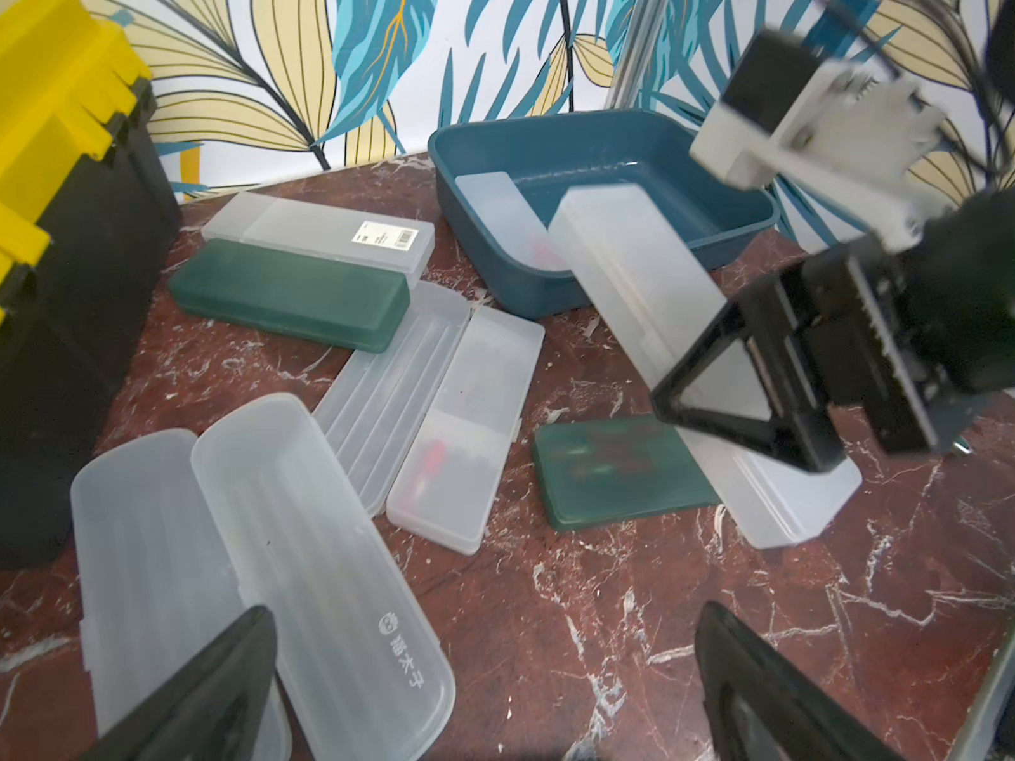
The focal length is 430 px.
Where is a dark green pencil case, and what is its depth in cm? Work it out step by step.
Location: (601, 467)
Edges: (616, 416), (633, 518)
Apparent size = √((633 - 616)² + (518 - 416)²) = 103 px
Real size ≈ 7.4 cm
Depth = focal length · real size / apparent size = 430 · 7.4 / 103 = 30.9 cm
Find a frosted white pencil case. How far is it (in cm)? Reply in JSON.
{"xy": [634, 264], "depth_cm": 23.9}
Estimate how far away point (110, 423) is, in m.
0.316
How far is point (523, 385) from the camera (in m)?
0.356
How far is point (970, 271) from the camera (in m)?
0.125
